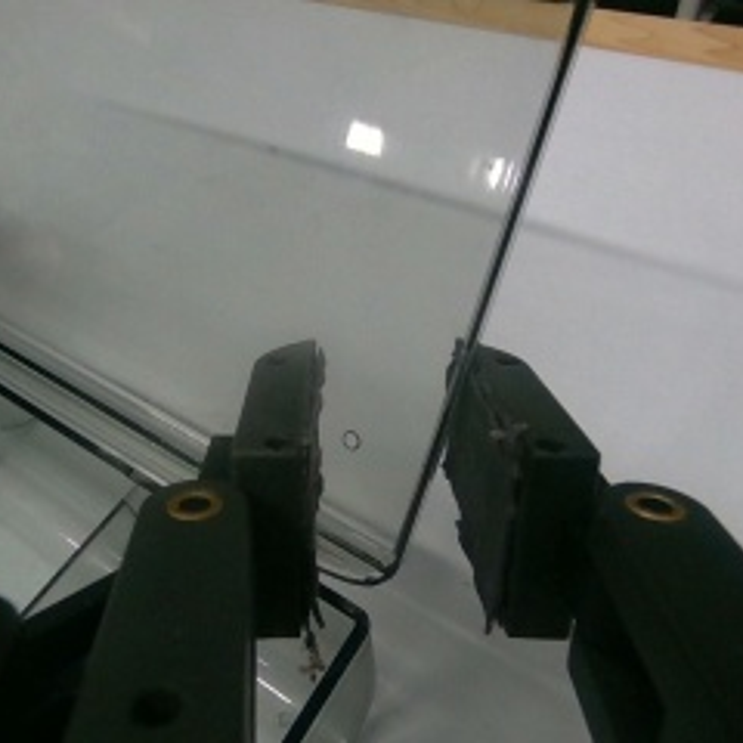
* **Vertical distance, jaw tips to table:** 54 mm
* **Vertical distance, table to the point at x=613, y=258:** 0 mm
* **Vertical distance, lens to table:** 147 mm
